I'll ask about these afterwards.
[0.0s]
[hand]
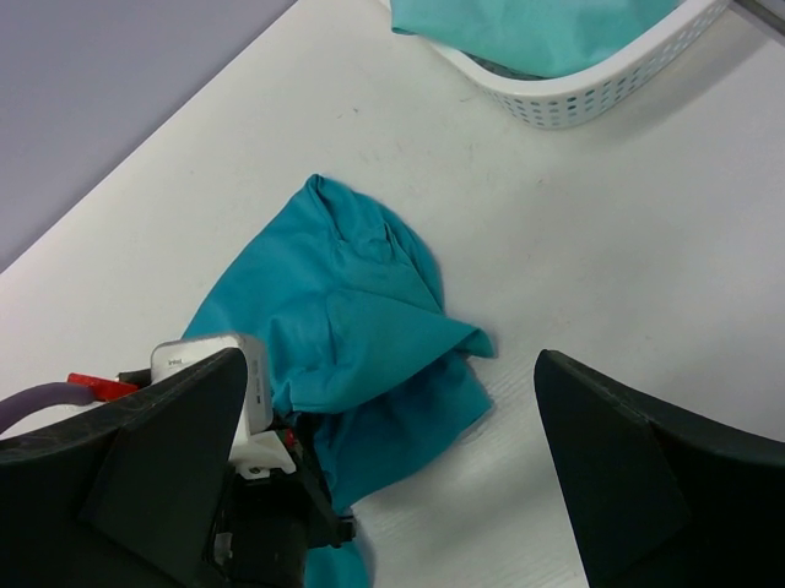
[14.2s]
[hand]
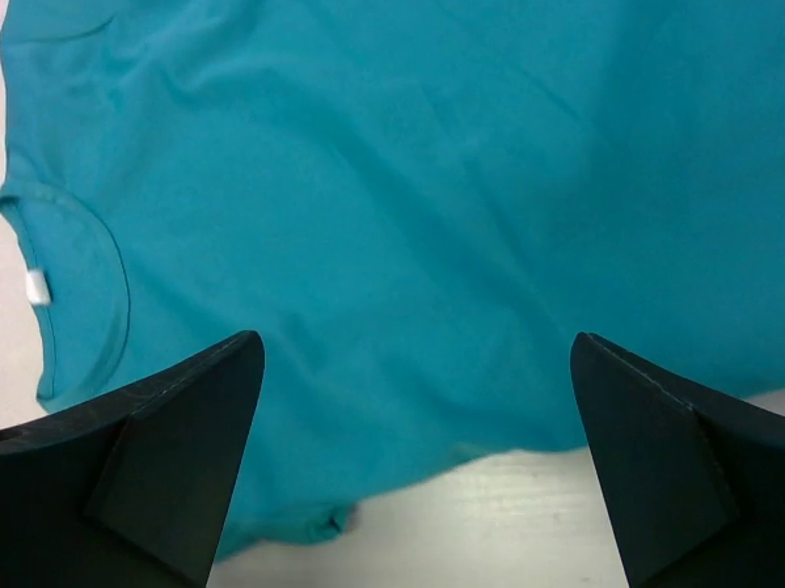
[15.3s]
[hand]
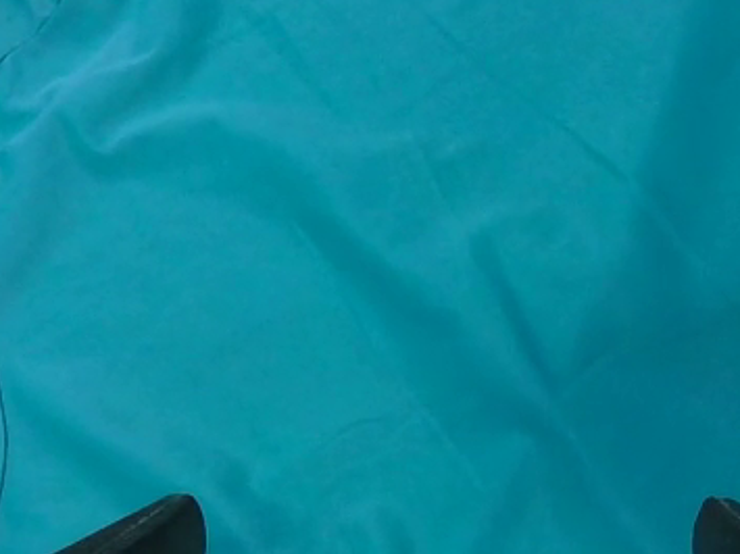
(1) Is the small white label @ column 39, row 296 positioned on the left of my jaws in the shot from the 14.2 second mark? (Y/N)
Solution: Y
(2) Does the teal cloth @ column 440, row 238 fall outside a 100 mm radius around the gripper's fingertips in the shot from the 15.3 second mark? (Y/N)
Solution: Y
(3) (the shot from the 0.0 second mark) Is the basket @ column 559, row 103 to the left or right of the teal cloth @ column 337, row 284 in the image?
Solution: right
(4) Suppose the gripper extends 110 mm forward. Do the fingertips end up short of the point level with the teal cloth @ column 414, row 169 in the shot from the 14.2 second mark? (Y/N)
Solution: Y
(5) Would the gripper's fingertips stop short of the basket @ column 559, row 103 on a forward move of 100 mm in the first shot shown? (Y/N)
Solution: Y
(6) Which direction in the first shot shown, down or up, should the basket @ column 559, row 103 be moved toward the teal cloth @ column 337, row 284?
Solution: down
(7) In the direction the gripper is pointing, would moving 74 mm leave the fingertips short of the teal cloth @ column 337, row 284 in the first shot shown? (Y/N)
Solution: Y
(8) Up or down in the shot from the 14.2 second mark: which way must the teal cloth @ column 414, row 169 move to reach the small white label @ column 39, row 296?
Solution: down
